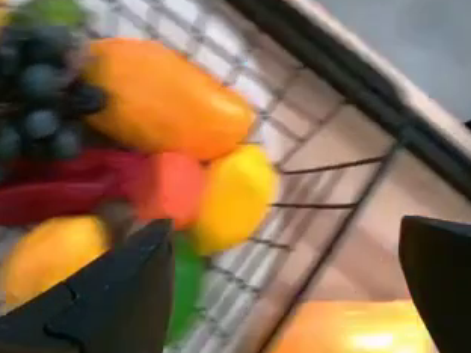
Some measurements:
Operator: Would a line sliding down from the top of the photo reach the orange mango before the red chilli?
Robot: Yes
Operator: In image coordinates where y increases downward, which object has the smaller y value: the orange mango or the red chilli?
Robot: The orange mango
Operator: To put a marker next to the red chilli on the side farthest from the orange mango, should it go on the left or right of the red chilli in the photo?
Robot: Left
Operator: Which direction, left or right, would the red chilli need to go to end up on the other side of the orange mango as seen by the camera?
Robot: Right
